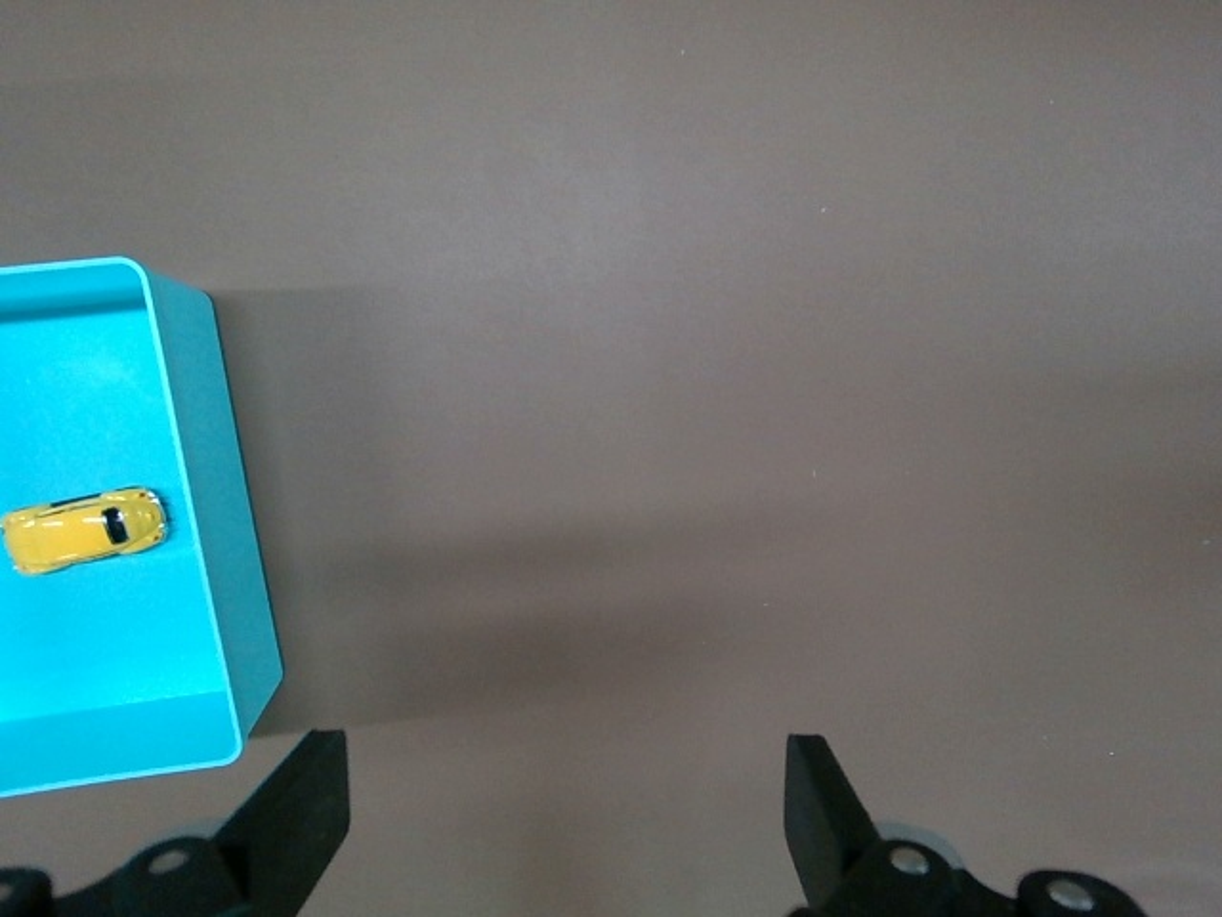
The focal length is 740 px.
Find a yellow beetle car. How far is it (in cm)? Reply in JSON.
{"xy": [52, 535], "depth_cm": 50.8}
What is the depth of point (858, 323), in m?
0.562
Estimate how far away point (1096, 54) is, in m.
0.545
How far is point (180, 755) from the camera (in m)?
0.484
